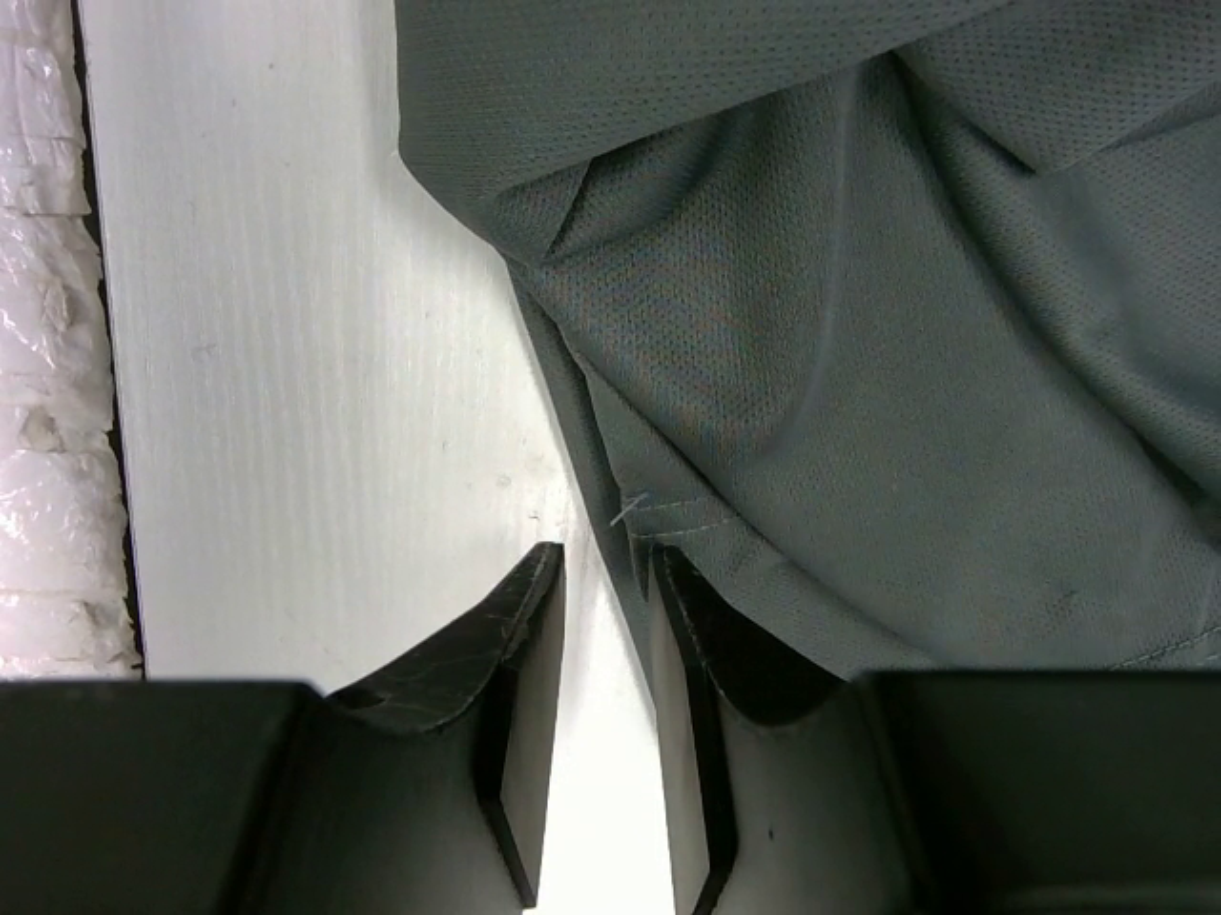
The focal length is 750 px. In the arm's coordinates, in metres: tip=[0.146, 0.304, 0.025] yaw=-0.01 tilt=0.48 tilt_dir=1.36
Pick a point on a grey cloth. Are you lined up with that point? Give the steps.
Grey cloth: pixel (867, 265)
Where the gripper would land: (596, 515)
Offset right in the picture ≈ 0.050 m
Offset up in the picture ≈ 0.056 m
Picture right, in the arm's axes = (cos(yaw), sin(yaw)) = (cos(-0.01), sin(-0.01)) = (1.000, -0.010)
Picture up, in the arm's axes = (-sin(yaw), cos(yaw)) = (0.010, 1.000)
Move = offset right × picture right + offset up × picture up = 0.050 × (1.000, -0.010) + 0.056 × (0.010, 1.000) = (0.051, 0.056) m
Target = tip + move = (0.146, 0.304) + (0.051, 0.056) = (0.197, 0.360) m
Length of the move = √(0.051² + 0.056²) = 0.076 m
Lined up (within 0.02 m)? 0.076 ≥ 0.02, so no
